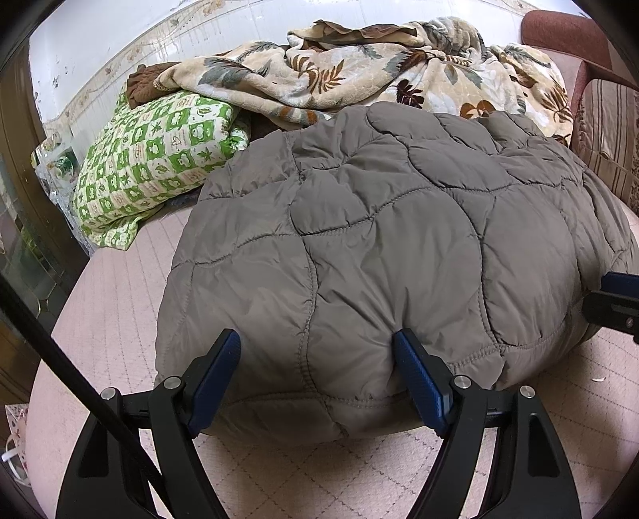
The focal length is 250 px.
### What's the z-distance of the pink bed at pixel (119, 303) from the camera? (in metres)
The depth is 0.297 m.

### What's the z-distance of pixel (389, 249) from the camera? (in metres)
The depth is 0.123 m.

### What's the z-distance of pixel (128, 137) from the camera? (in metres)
The depth is 0.314 m.

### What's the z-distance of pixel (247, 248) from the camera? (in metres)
The depth is 0.156 m.

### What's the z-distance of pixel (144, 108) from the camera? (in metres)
The depth is 0.336 m.

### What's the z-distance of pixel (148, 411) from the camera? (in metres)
The depth is 0.054 m.

